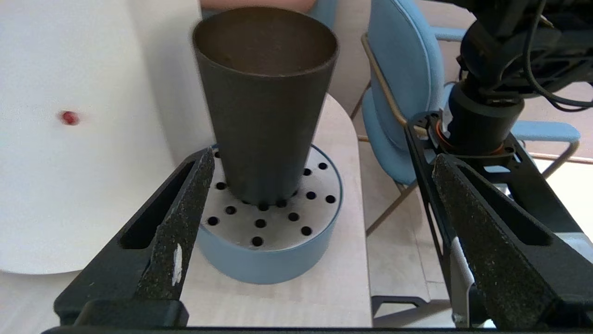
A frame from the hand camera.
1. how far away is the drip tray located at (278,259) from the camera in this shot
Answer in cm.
20.5 centimeters
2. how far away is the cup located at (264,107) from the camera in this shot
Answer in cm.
14.9 centimeters
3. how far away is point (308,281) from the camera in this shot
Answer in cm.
23.3 centimeters
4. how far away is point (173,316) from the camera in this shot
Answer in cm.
6.3 centimeters
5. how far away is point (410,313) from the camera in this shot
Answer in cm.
74.8 centimeters
